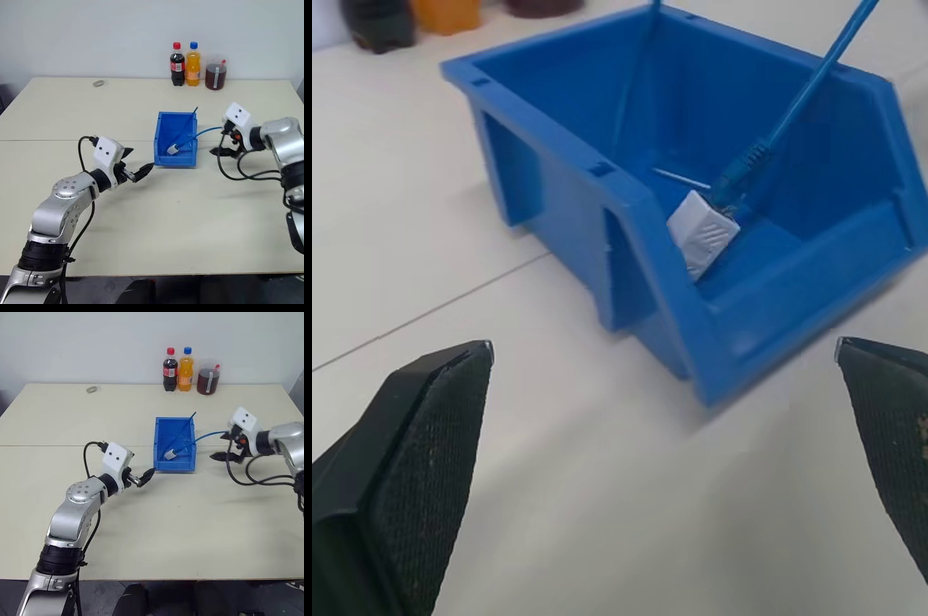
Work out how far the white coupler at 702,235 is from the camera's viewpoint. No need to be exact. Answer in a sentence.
The camera is 21 cm from the white coupler at 702,235.
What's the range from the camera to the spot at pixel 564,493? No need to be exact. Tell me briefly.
Close to 17 cm.
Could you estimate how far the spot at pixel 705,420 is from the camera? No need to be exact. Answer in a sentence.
It's roughly 18 cm from the lens.
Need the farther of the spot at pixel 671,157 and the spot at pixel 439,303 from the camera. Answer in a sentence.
The spot at pixel 671,157 lies farther out.
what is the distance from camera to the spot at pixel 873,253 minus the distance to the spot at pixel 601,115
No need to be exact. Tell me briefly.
Approximately -8 cm.
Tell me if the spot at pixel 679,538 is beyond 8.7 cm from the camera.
yes
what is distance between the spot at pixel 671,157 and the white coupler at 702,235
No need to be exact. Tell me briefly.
Somewhere around 10 cm.
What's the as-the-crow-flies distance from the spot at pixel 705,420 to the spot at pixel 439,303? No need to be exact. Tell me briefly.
Looks like 13 cm.
